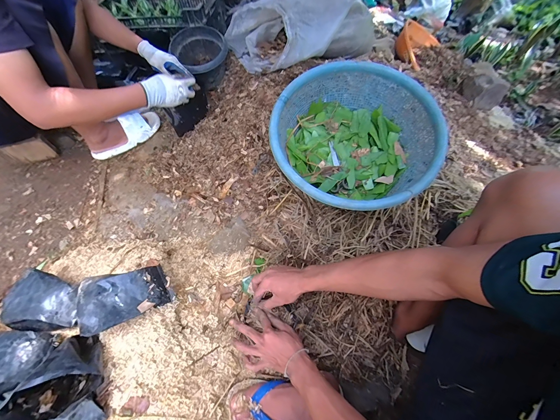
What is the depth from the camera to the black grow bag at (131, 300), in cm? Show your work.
Edge pixels: (76, 316), (166, 277)
Real size parallel to the image plane: about 20.7 cm
Apparent size = sqrt((166 - 76)^2 + (316 - 277)^2) = 98 px
Focal length: about 250 px
Depth = focal length * real size / apparent size = 250 * 20.7 / 98 = 52.8 cm
